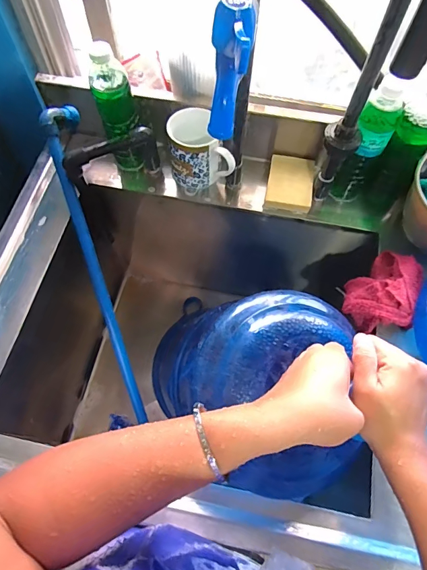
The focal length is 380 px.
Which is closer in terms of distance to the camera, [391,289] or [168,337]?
[391,289]

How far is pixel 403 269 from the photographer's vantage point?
559 millimetres

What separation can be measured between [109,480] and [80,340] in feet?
1.96

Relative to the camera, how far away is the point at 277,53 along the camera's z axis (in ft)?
2.17

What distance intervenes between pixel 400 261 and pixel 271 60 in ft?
1.34

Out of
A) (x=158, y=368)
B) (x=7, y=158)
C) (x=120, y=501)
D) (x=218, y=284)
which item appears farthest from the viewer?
(x=218, y=284)

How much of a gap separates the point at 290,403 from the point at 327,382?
39 mm

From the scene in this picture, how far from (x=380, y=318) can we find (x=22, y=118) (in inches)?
33.01

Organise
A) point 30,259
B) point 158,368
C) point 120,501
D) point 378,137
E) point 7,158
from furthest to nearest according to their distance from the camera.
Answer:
1. point 7,158
2. point 158,368
3. point 30,259
4. point 378,137
5. point 120,501

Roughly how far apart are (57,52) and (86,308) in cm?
49.3

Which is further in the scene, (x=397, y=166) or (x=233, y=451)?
(x=397, y=166)

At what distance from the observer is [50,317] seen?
666mm

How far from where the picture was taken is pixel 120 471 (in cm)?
26.9

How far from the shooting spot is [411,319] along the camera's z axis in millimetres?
558

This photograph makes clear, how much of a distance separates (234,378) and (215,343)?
5.0 cm

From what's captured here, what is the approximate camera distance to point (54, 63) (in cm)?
71.3

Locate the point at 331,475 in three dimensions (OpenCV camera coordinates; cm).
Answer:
(14.8, 23.8, 47.6)

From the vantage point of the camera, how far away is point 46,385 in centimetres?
70.9

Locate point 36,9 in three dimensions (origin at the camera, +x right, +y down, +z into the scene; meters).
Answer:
(-0.294, -0.456, 0.632)

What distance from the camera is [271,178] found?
654mm

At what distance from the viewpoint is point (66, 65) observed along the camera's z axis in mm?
752

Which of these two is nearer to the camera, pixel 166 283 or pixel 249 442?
pixel 249 442

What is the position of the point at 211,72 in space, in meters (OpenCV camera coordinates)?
(-0.003, -0.341, 0.612)
